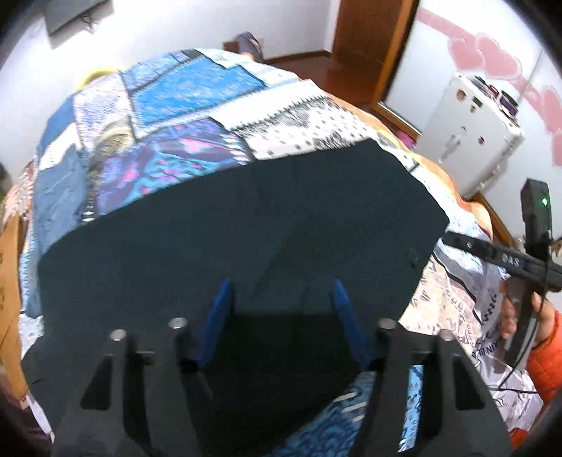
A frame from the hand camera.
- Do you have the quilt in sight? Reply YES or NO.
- YES
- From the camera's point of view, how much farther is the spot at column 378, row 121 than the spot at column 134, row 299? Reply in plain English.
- Approximately 25.1cm.
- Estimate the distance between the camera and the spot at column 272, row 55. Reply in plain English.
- About 145.8cm.
